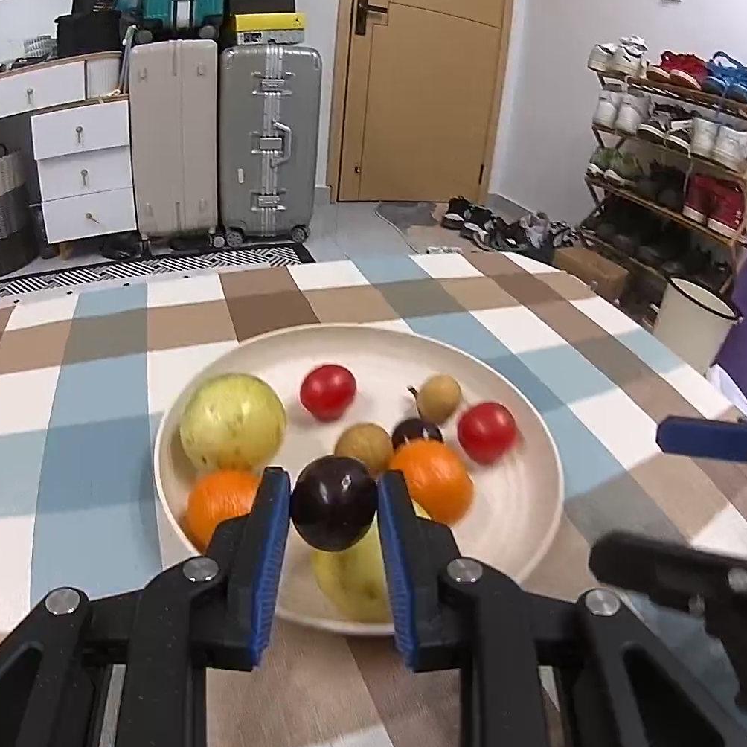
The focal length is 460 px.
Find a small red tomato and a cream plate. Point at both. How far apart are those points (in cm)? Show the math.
Small red tomato: at (327, 391), depth ≈ 23.7 cm
Cream plate: at (509, 526), depth ≈ 19.7 cm
Difference in the image plane ≈ 10.7 cm
Depth difference = 23.7 - 19.7 = 4.0 cm
Total distance = √(difference in the image plane² + depth difference²) = √(10.7² + 4.0²) = 11.4 cm
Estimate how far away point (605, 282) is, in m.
1.28
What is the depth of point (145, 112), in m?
1.23
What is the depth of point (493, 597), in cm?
7.0
